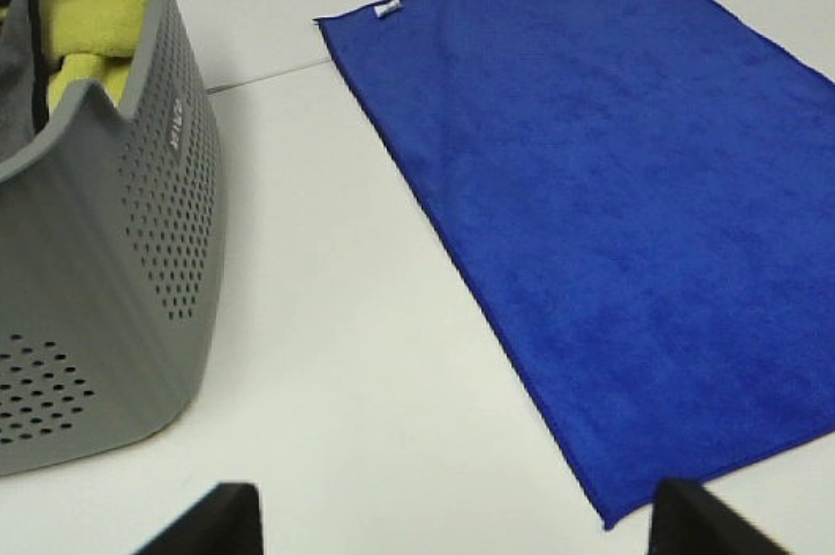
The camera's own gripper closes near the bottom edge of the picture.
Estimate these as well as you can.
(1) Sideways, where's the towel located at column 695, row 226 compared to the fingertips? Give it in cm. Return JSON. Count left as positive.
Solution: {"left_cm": -16.6}
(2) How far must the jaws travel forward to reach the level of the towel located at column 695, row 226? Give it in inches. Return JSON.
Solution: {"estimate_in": 15.9}
